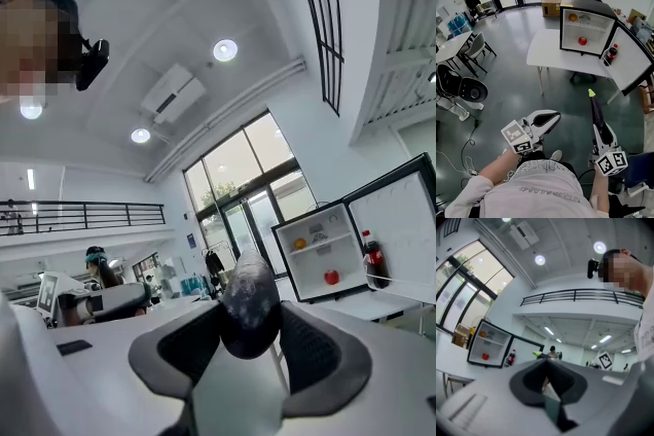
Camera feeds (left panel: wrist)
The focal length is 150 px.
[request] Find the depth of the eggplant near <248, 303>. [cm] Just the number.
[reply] 9.3
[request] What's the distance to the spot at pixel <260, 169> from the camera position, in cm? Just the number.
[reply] 388.8
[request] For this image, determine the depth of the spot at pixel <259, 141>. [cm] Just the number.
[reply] 392.4
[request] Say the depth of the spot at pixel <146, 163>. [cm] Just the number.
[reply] 548.7
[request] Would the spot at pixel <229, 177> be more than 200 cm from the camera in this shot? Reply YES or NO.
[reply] YES
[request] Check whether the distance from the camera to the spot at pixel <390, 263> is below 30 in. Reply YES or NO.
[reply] YES
